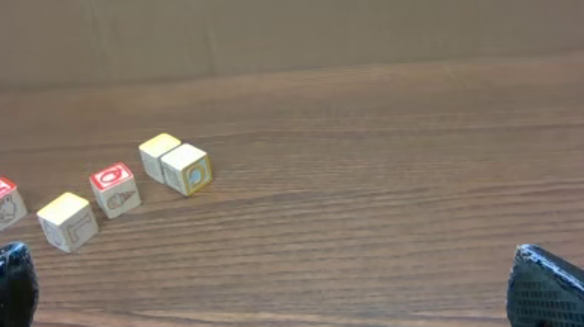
the pale block @ 67,219 breadth:
3.9 cm
the white block @ 113,181 span across:
3.3 cm
